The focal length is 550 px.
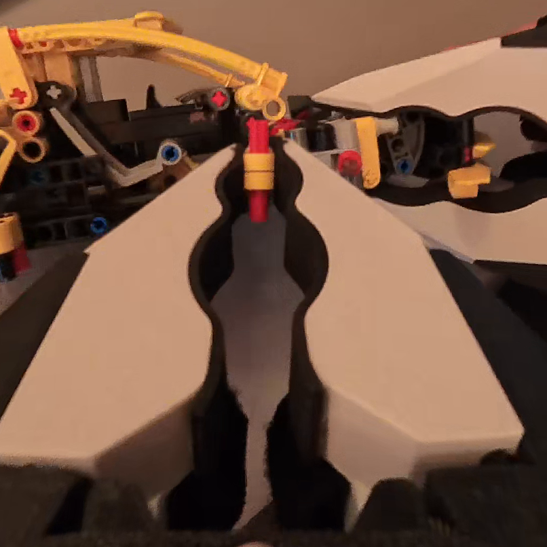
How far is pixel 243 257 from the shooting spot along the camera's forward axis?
264 mm

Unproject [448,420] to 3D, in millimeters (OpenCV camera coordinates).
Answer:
(22, 17, 71)

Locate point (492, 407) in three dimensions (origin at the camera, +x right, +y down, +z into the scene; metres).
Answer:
(0.028, 0.016, 0.073)

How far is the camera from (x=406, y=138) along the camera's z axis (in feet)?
0.608

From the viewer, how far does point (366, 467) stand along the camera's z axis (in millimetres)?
74

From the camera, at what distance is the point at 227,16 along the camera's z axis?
0.298m

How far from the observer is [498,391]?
7.4 cm

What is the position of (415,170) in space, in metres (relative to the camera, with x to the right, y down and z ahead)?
(0.052, -0.039, 0.197)

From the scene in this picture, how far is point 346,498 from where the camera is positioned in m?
0.225

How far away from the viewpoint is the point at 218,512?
0.770 feet

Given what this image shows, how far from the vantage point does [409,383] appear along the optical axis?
75 millimetres

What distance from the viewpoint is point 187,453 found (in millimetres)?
75
